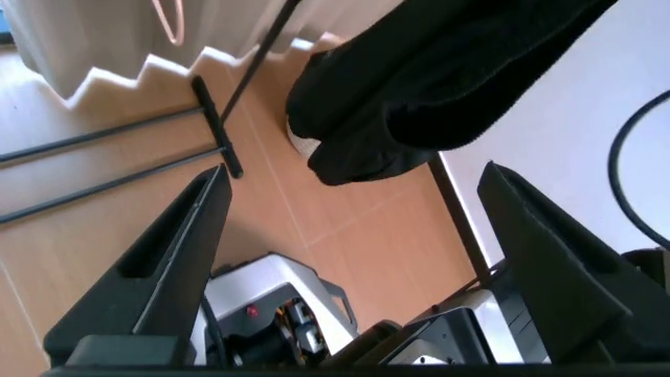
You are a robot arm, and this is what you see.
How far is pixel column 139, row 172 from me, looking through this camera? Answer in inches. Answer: 44.7
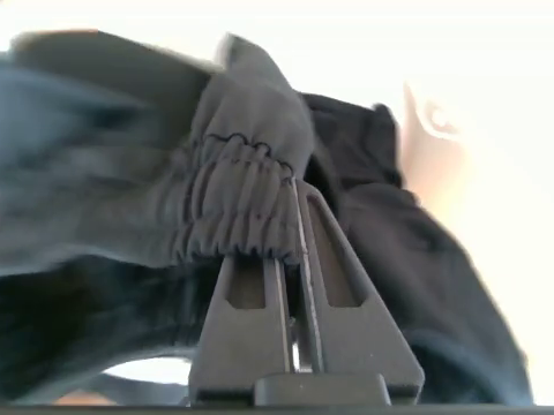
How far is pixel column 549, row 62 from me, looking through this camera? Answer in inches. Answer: 13.6
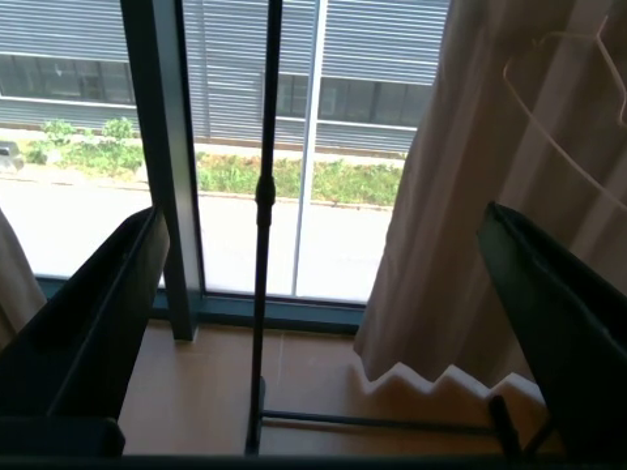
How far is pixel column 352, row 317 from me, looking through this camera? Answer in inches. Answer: 60.1
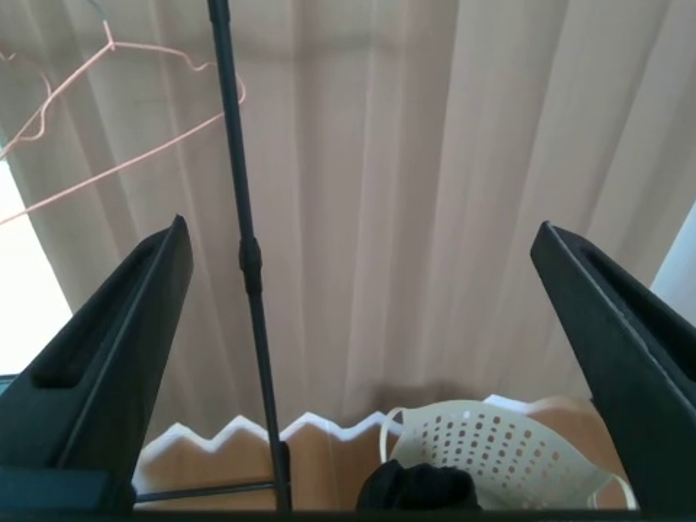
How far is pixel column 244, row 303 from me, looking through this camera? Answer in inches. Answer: 42.5
